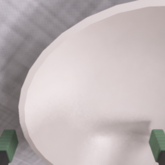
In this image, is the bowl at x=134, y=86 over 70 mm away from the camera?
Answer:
Yes
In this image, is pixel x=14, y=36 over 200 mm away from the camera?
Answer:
No
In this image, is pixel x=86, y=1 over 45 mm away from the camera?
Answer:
Yes
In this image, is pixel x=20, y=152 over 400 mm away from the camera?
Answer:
No
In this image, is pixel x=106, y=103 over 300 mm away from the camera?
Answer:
No
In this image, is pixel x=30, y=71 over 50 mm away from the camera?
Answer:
Yes
